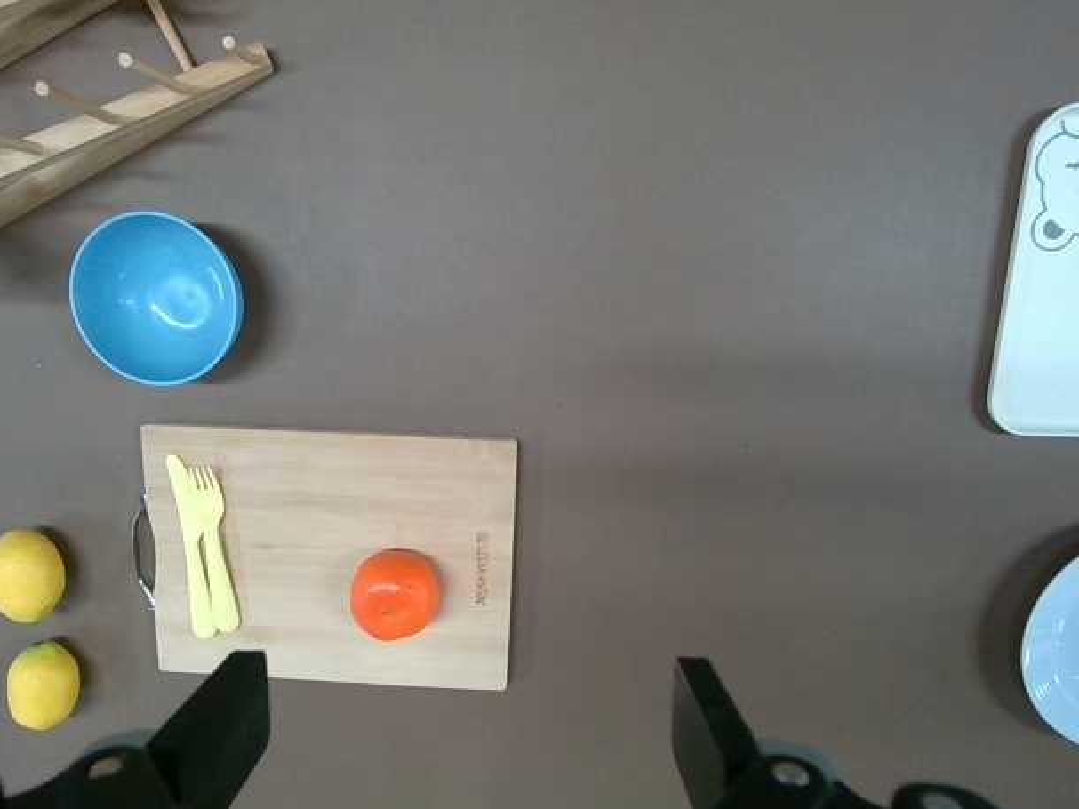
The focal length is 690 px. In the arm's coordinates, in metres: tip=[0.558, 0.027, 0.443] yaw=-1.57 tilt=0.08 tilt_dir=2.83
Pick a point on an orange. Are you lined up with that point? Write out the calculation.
Orange: at (393, 596)
Spot straight below the gripper: (516, 422)
Offset right in the picture ~ -0.102 m
Offset up in the picture ~ -0.134 m
Picture right, in the arm's axes = (cos(yaw), sin(yaw)) = (cos(-1.57), sin(-1.57)) = (0.001, -1.000)
Picture up, in the arm's axes = (-sin(yaw), cos(yaw)) = (1.000, 0.001)
Move = offset right * picture right + offset up * picture up = -0.102 * (0.001, -1.000) + (-0.134) * (1.000, 0.001) = (-0.134, 0.102) m
New position = tip + move = (0.558, 0.027) + (-0.134, 0.102) = (0.424, 0.129) m
Length of the move = sqrt((-0.134)**2 + 0.102**2) = 0.168 m
Lined up (within 0.02 m)? 0.168 >= 0.02, so no
